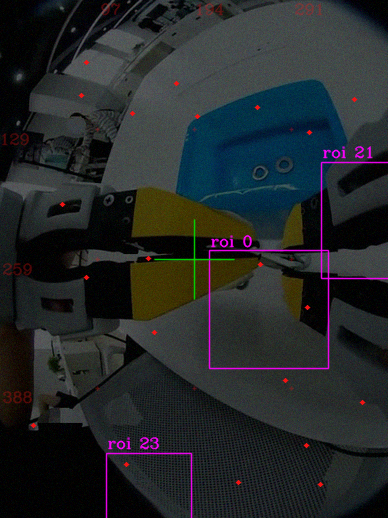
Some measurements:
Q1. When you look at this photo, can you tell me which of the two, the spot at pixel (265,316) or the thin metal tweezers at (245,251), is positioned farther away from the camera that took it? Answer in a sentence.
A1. The spot at pixel (265,316) is further.

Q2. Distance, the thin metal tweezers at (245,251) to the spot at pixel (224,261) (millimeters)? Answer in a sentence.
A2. They're about 11 mm apart.

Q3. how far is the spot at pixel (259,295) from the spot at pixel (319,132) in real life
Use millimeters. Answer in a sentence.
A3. I'd say 182 mm.

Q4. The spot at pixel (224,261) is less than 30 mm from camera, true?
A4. No

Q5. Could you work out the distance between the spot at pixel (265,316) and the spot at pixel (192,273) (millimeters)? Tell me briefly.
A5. 131 mm or so.

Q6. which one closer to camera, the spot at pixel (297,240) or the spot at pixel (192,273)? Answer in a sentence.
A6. That would be the spot at pixel (192,273).

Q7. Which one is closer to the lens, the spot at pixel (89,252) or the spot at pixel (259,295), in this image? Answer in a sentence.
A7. The spot at pixel (259,295) is the nearer one.

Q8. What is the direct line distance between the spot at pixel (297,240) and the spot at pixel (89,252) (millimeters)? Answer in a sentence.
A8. I get 707 mm.

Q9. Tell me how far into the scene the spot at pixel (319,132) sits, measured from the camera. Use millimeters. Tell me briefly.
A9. About 126 mm.

